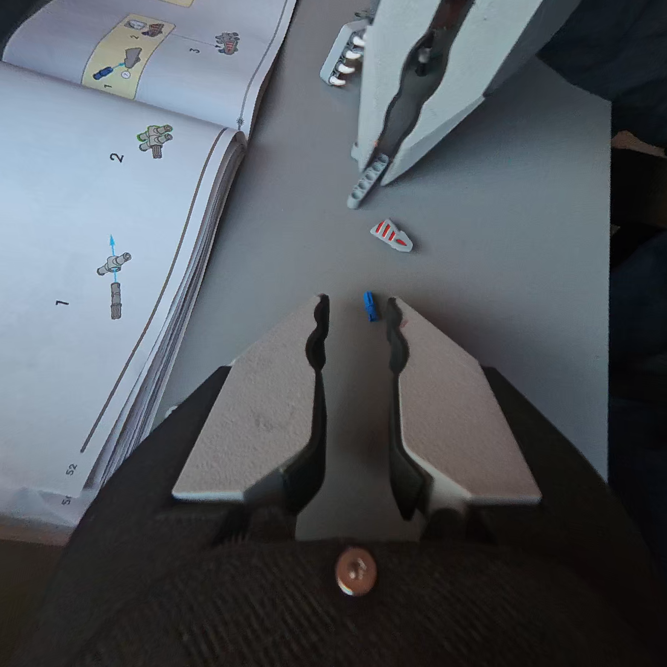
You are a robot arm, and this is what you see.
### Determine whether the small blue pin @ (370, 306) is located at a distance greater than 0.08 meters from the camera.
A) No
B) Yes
B) Yes

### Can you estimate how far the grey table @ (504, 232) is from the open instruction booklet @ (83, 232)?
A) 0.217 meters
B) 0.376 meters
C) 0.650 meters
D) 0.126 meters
A) 0.217 meters

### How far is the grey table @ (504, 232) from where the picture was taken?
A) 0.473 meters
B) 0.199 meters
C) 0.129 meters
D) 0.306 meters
B) 0.199 meters

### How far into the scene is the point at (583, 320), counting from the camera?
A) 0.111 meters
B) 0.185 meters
B) 0.185 meters

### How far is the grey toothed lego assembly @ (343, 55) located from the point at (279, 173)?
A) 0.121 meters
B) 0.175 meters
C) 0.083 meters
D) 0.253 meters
C) 0.083 meters

